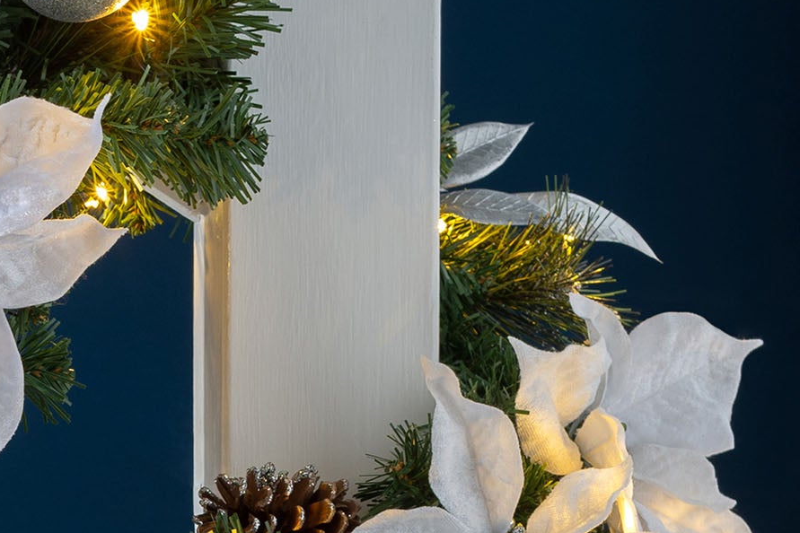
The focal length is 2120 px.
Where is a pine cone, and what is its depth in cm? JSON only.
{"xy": [281, 509], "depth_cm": 89.3}
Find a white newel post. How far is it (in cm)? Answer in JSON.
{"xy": [335, 148], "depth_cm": 95.8}
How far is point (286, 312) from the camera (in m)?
0.95
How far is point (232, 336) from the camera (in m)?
0.95
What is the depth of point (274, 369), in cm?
95.1
